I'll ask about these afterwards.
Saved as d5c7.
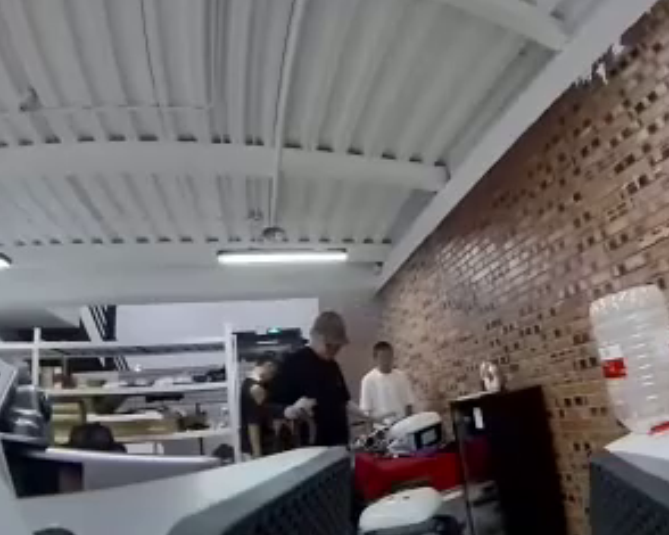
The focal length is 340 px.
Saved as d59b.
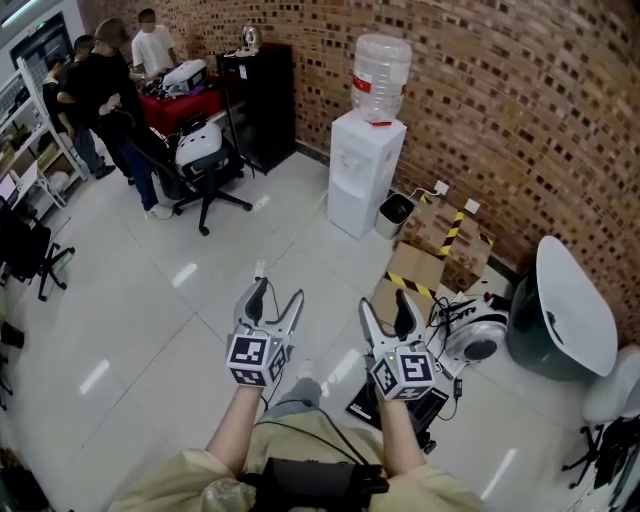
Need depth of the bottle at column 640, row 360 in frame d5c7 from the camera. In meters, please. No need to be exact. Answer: 0.7
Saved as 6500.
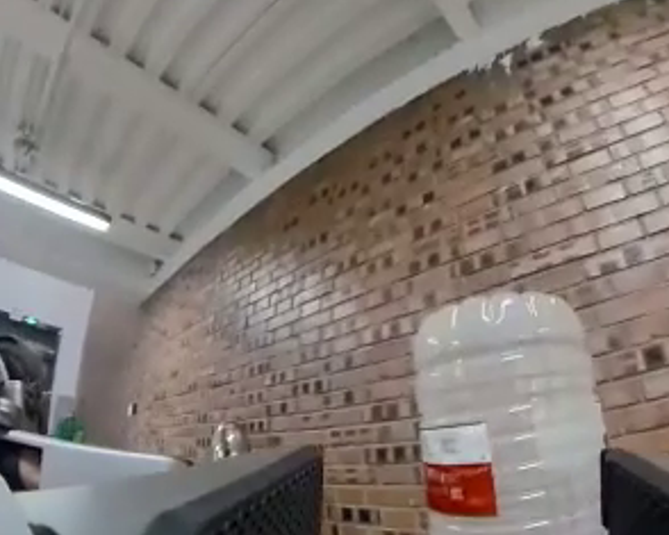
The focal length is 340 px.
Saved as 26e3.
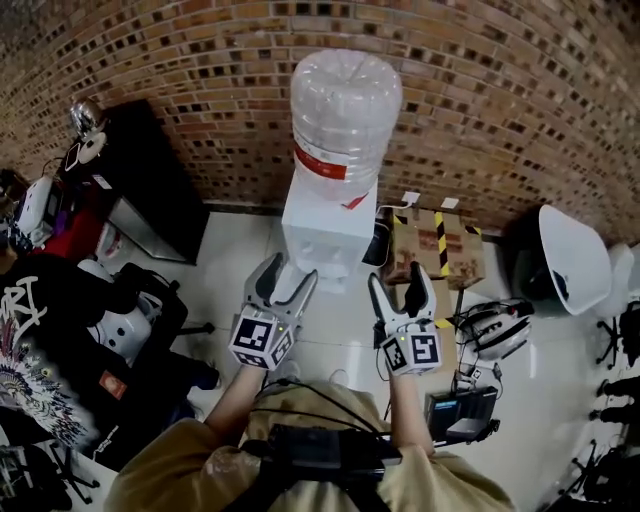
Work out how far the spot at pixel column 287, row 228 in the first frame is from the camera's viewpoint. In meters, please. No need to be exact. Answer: 3.9
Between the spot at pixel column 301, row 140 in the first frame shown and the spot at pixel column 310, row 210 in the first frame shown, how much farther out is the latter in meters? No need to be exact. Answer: 1.0
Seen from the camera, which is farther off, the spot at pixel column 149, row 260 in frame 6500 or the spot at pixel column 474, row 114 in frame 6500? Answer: spot at pixel column 149, row 260 in frame 6500
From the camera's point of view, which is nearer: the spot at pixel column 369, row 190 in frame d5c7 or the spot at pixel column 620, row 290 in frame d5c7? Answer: spot at pixel column 620, row 290 in frame d5c7
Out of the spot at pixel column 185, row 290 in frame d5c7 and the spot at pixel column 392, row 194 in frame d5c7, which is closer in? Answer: spot at pixel column 392, row 194 in frame d5c7
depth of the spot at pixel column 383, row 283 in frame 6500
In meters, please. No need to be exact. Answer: 1.2
